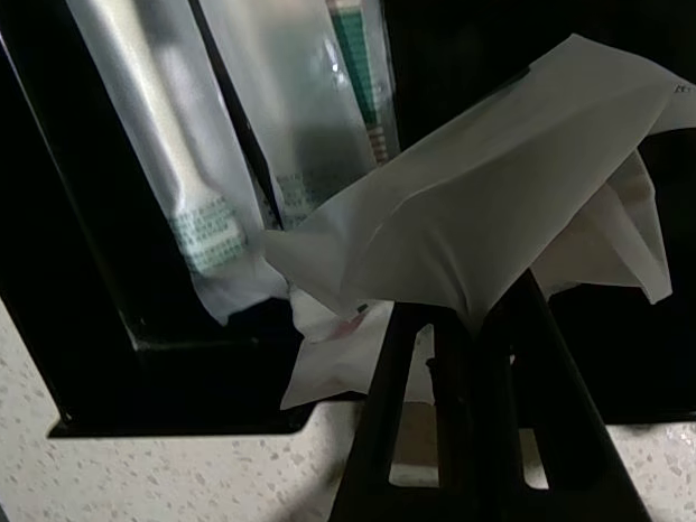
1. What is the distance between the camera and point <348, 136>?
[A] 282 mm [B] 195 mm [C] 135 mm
[B]
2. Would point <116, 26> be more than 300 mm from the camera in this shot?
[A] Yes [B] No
[B]
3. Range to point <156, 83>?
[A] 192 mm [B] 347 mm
[A]
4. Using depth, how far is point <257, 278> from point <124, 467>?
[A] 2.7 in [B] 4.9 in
[B]
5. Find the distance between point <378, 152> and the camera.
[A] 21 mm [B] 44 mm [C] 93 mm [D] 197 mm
[D]
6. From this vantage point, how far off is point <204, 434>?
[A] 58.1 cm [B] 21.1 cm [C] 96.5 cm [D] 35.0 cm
[B]
